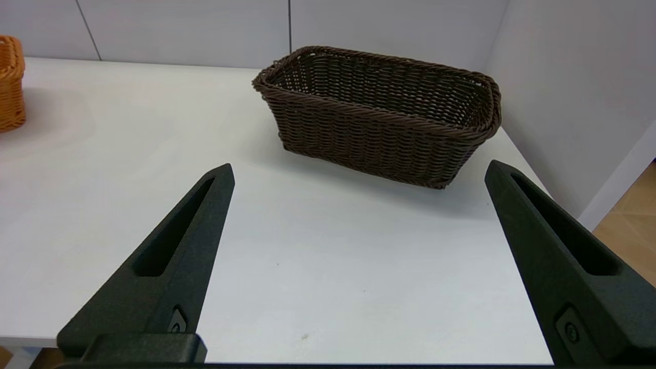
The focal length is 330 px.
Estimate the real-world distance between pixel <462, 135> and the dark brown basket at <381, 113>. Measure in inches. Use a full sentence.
The 3D distance between pixel <462, 135> and the dark brown basket at <381, 113> comes to 3.3 in.
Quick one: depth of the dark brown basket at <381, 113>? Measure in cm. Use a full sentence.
In camera coordinates, the dark brown basket at <381, 113> has a depth of 34.7 cm.
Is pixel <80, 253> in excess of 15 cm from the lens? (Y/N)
Y
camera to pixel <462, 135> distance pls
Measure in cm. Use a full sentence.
Pixel <462, 135> lies at roughly 32.4 cm from the camera.
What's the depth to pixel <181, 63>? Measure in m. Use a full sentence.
Measured from the camera, pixel <181, 63> is 0.704 m away.
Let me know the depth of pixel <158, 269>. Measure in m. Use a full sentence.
The distance between the lens and pixel <158, 269> is 0.083 m.
